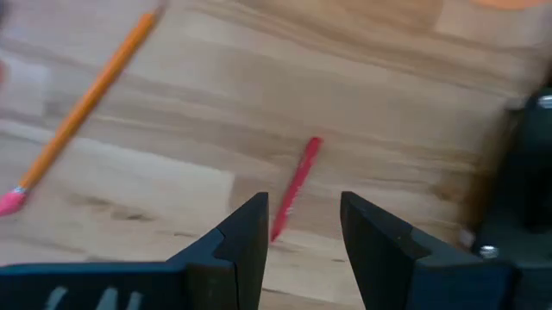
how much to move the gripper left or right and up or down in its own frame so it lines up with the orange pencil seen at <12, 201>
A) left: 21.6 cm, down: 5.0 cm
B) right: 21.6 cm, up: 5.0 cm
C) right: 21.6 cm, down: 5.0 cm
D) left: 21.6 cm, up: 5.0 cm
A
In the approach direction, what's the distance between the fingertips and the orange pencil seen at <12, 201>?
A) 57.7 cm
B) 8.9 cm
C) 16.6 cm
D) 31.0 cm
B
